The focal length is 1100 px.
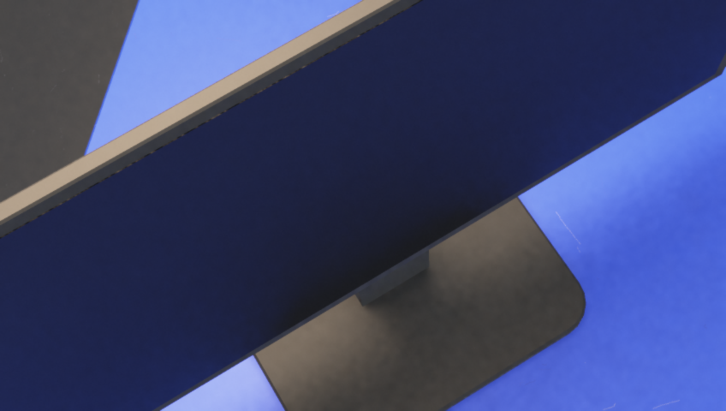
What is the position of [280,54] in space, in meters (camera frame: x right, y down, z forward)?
(-0.031, -0.056, 0.410)

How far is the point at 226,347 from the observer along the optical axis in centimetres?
64.8

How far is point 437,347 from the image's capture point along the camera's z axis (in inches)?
29.83

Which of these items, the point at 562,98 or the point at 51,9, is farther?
the point at 51,9

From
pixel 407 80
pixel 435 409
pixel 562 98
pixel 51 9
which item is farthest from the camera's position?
pixel 51 9

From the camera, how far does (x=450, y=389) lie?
0.747 metres

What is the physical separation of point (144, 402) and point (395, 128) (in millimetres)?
251

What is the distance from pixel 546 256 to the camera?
77.5 centimetres

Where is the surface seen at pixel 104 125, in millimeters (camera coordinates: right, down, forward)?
(-199, -61, 846)

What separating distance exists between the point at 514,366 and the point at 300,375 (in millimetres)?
147

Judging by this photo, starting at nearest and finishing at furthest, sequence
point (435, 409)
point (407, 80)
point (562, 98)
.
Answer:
1. point (407, 80)
2. point (562, 98)
3. point (435, 409)

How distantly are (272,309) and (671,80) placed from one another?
28.5 cm

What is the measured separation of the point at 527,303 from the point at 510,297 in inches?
0.49

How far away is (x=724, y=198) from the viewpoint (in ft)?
2.599

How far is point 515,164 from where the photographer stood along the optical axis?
658 mm

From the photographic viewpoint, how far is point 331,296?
678mm

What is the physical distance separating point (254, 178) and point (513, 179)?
0.246 meters

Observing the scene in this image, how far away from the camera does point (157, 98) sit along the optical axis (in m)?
0.851

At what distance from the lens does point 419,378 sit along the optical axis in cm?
75.1

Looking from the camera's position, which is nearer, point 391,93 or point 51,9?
point 391,93

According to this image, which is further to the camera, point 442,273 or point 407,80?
point 442,273

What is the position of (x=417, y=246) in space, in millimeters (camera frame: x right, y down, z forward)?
(34, 25, 687)

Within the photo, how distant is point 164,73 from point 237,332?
0.968 ft
